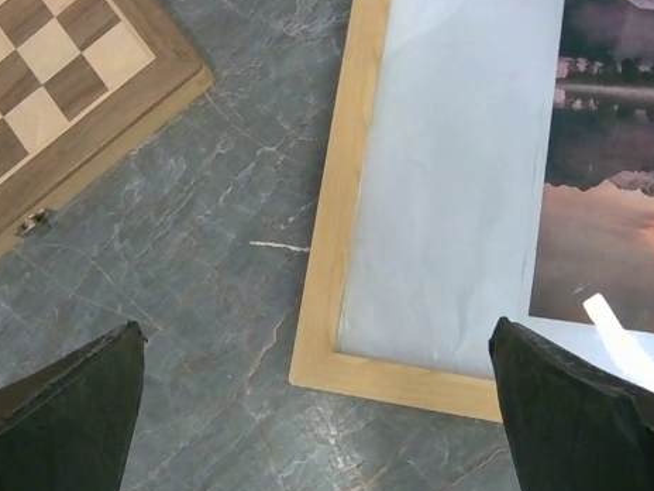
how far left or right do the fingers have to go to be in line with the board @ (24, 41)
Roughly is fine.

18 cm to the left

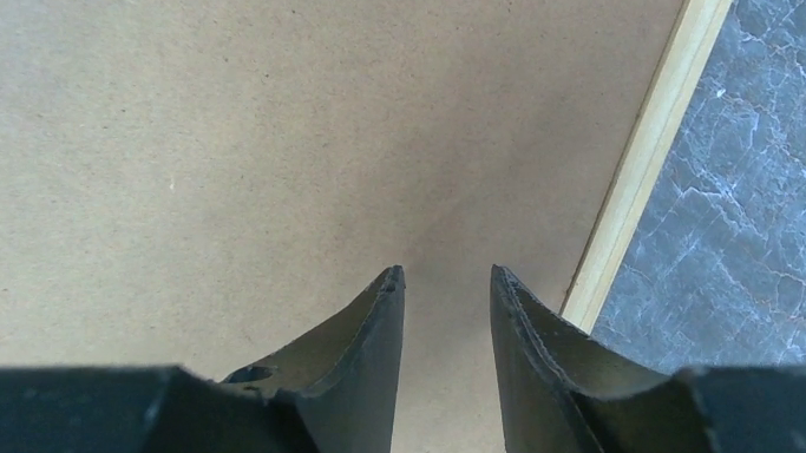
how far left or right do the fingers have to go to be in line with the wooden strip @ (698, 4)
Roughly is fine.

8 cm to the right

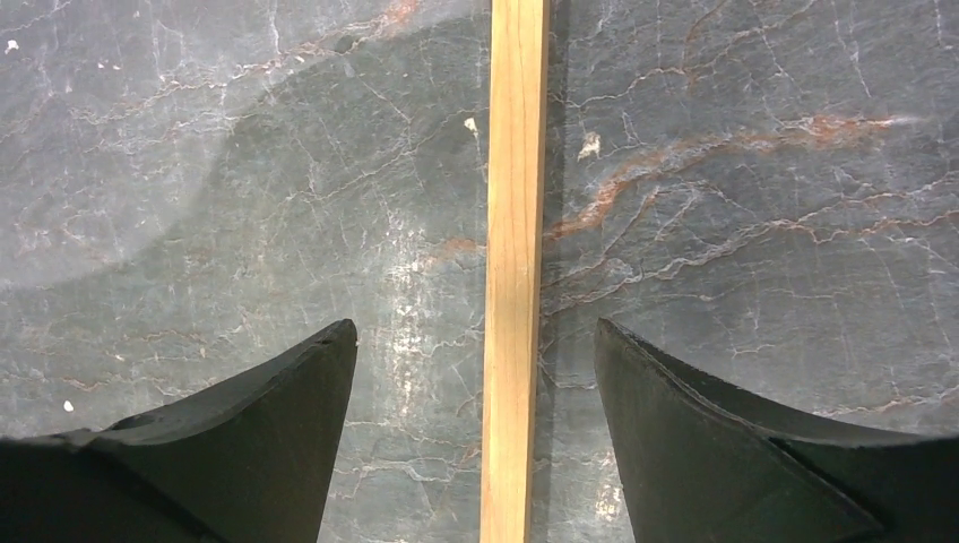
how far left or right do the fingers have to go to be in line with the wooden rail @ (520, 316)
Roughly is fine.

2 cm to the right

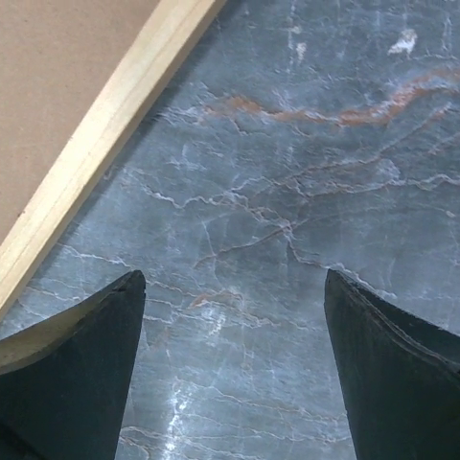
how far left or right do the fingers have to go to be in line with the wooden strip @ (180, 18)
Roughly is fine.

2 cm to the left

